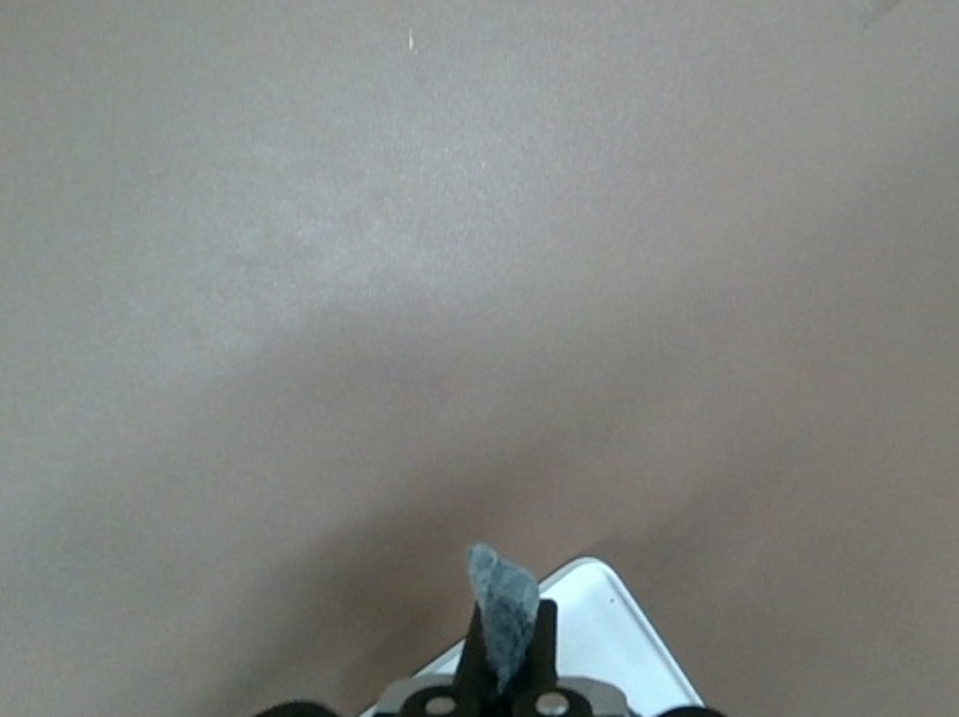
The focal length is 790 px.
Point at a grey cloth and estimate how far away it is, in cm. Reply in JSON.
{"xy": [505, 590], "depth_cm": 14.6}
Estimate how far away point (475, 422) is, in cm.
25.4
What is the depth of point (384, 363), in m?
0.247
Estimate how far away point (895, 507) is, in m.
0.290
